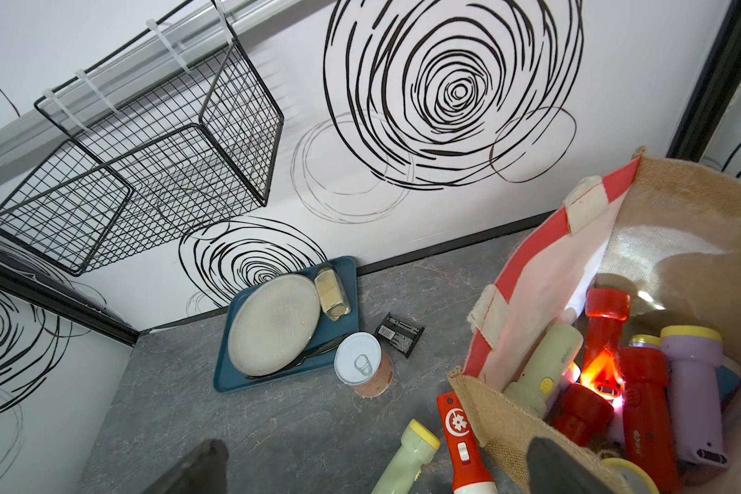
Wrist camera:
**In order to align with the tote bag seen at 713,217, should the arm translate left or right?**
Right

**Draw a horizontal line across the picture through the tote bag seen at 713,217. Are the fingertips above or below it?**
Below

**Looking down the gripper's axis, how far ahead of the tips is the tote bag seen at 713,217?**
7.1in

